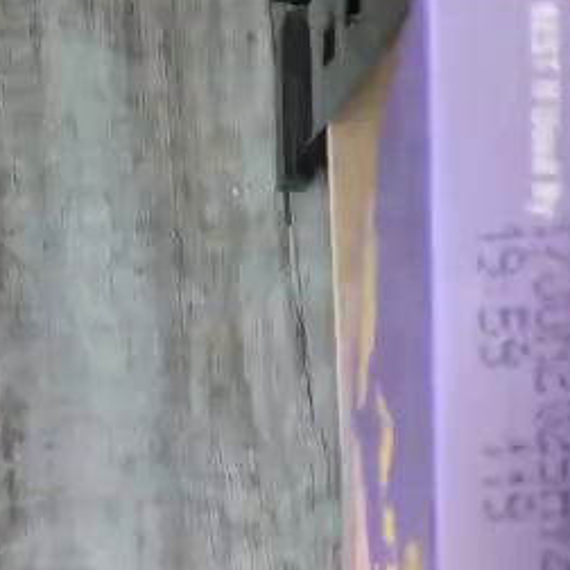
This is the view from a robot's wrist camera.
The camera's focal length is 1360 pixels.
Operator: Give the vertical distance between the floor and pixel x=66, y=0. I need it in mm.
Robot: 0 mm
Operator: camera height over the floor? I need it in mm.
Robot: 384 mm
